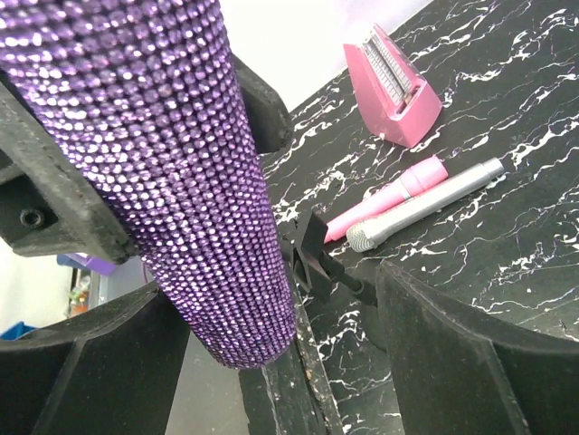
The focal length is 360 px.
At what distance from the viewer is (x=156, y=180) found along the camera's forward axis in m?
0.074

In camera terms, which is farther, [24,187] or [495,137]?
[495,137]

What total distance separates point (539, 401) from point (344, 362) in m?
0.485

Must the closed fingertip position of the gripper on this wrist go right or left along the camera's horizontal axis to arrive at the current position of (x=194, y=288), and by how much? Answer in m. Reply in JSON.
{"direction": "left", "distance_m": 0.024}

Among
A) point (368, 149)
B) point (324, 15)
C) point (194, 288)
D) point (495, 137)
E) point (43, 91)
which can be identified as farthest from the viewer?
point (324, 15)

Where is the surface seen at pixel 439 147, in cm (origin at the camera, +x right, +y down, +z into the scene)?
(23.7, -11.7, 56.1)

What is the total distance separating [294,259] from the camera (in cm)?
28.6

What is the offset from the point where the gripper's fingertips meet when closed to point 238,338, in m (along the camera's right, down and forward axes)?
(-0.014, 0.016, -0.040)

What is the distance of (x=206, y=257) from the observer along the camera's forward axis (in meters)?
0.089

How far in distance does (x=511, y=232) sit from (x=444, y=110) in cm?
23.9

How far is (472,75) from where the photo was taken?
1.903ft

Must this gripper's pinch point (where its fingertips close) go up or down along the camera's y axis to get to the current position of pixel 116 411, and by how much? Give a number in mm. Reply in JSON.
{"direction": "down", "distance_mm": 22}

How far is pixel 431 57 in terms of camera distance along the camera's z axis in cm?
64.5

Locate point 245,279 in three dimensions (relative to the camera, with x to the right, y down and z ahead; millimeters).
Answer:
(-12, 16, 96)

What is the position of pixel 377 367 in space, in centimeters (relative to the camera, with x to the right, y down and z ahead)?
(11.9, 19.8, 47.8)

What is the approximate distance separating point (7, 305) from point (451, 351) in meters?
2.779

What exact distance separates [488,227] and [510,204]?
4.3cm

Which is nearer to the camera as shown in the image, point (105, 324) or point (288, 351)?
point (105, 324)

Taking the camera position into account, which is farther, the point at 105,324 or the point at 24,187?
the point at 24,187

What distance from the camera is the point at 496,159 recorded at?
47.6 cm

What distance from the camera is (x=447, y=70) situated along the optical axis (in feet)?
2.012

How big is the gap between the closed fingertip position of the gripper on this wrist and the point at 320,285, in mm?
137

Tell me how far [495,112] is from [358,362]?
0.422m

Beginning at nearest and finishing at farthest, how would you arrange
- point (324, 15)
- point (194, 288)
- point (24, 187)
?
point (194, 288) → point (24, 187) → point (324, 15)

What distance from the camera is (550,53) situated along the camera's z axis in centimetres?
52.1

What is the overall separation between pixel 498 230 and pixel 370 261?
18.0 centimetres

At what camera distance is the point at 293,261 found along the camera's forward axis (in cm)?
28.6
